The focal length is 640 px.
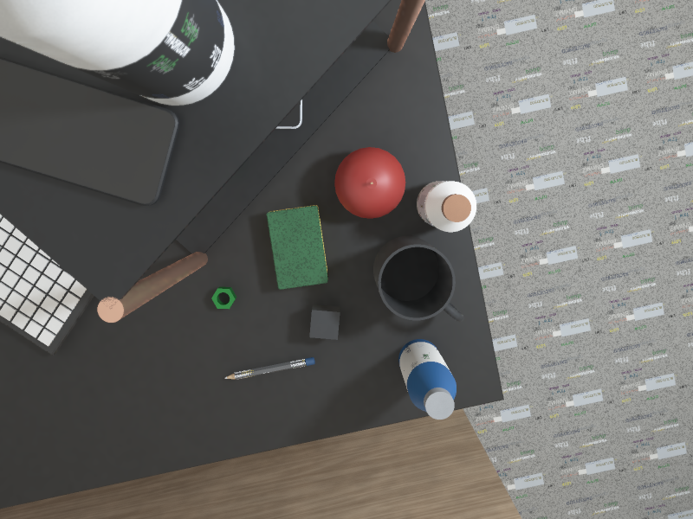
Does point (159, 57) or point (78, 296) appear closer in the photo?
point (159, 57)

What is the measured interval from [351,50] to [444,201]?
0.23m

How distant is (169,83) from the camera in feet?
1.28

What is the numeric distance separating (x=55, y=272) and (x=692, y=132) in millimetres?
1310

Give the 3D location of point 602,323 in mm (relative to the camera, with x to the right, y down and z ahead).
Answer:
(582, 147, 1456)

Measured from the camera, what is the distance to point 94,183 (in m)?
0.47

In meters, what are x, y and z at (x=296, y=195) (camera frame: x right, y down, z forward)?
(-0.062, -0.081, 0.801)

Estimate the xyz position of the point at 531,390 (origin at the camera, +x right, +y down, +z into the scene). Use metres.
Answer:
(0.426, 0.302, 1.474)

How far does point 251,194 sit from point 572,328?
0.95 metres

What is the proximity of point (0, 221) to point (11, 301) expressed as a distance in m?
0.10

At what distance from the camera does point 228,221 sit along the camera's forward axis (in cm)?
79.7

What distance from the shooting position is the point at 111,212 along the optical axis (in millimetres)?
484

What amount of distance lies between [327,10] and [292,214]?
1.109 feet

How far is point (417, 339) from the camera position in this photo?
0.82m

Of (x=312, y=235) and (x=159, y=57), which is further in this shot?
(x=312, y=235)

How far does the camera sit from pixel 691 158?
1412mm

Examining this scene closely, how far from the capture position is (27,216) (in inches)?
19.06

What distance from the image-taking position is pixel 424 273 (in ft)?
2.66

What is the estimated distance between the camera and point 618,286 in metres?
1.45

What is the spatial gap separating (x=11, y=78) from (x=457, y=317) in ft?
1.64
